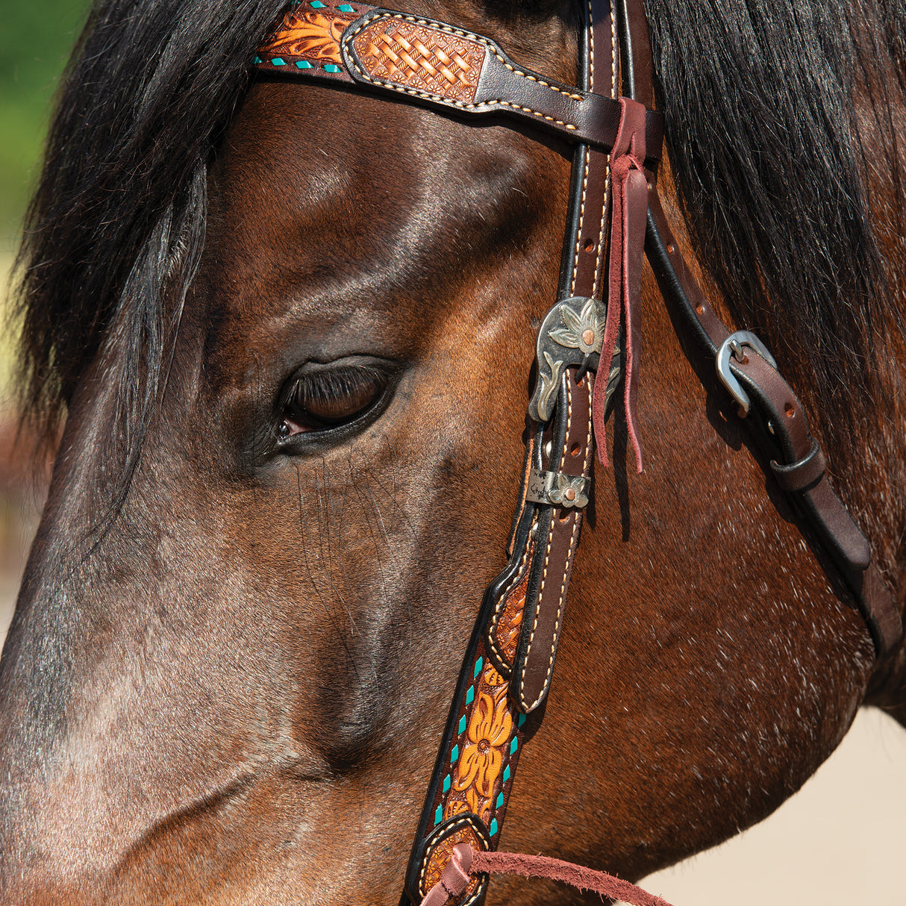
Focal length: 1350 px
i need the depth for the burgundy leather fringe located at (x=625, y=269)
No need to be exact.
54cm

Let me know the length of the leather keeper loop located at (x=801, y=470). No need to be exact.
2cm

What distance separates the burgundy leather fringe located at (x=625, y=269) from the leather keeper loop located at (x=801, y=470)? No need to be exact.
12cm

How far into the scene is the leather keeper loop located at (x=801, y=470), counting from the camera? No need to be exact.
57cm

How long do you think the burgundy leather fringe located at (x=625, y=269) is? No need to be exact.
15cm

